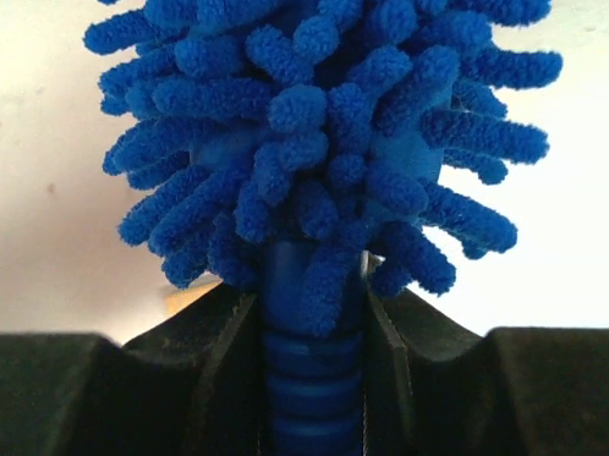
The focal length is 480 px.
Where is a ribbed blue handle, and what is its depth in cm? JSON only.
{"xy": [312, 434], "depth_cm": 10.0}
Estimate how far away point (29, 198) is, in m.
0.331
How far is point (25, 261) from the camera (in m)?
0.329
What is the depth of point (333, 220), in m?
0.095
